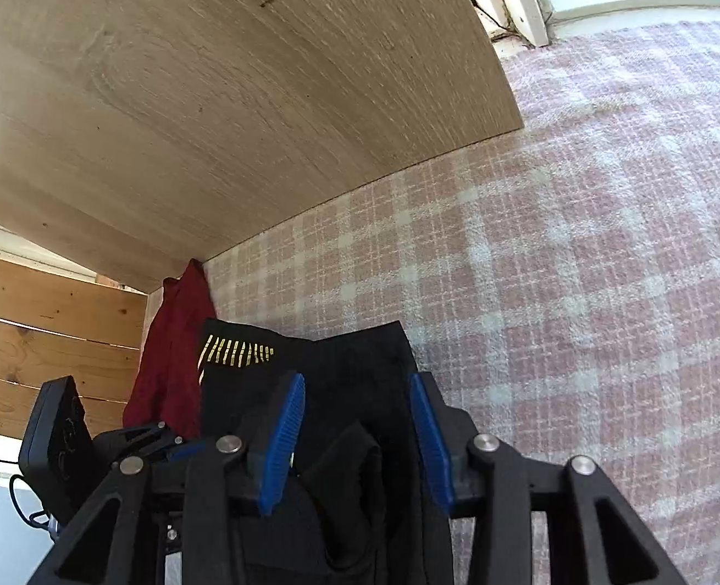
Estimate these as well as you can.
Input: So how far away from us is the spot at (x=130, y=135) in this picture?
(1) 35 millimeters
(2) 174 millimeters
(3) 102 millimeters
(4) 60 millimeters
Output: (2) 174 millimeters
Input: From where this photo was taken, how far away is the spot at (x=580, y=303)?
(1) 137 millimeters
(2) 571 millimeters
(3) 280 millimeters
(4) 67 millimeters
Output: (1) 137 millimeters
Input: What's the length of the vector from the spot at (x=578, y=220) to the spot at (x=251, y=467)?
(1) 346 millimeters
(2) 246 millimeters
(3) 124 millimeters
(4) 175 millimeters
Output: (4) 175 millimeters
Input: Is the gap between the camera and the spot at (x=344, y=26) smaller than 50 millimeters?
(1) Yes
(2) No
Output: (2) No
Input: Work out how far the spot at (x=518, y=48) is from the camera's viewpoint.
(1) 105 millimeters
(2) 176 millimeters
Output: (2) 176 millimeters
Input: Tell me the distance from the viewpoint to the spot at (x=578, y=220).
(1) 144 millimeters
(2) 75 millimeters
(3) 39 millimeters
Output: (1) 144 millimeters
